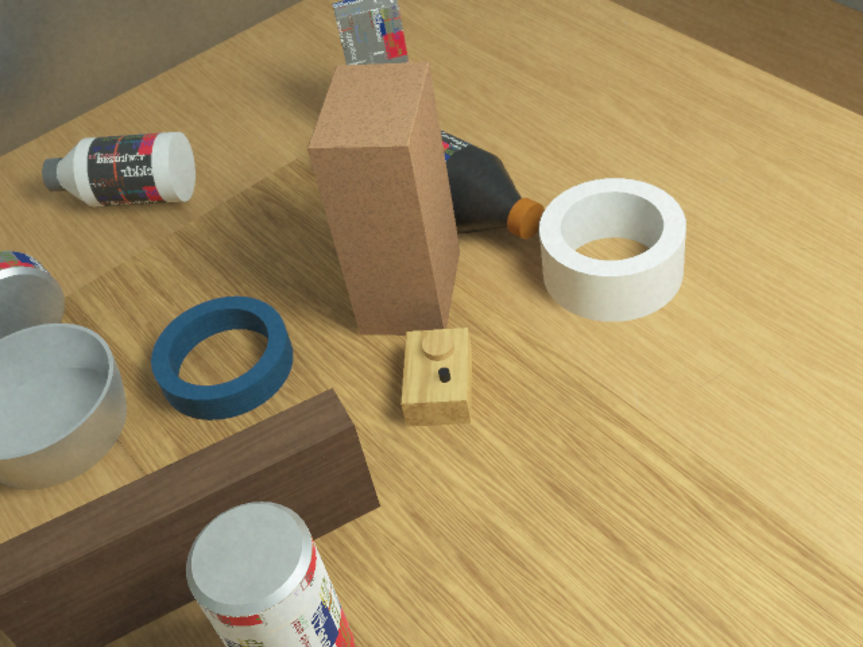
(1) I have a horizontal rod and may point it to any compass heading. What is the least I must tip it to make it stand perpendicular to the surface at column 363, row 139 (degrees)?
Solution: 88
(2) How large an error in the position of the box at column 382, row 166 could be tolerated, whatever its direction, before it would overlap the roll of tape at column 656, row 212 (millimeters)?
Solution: 68
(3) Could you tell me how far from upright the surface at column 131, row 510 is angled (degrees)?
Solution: 90
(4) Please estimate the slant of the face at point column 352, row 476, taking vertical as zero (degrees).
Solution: 0
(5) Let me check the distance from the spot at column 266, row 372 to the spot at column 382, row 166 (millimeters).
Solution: 182
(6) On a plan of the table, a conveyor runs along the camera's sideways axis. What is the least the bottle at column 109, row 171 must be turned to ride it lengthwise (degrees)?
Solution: 4
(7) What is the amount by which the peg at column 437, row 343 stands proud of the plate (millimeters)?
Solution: 6
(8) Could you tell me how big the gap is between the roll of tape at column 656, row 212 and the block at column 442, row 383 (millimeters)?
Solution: 79
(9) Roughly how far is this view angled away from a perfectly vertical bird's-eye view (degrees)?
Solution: 43
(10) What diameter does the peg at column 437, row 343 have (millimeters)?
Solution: 23
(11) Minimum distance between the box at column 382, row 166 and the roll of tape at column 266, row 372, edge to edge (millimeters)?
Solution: 52
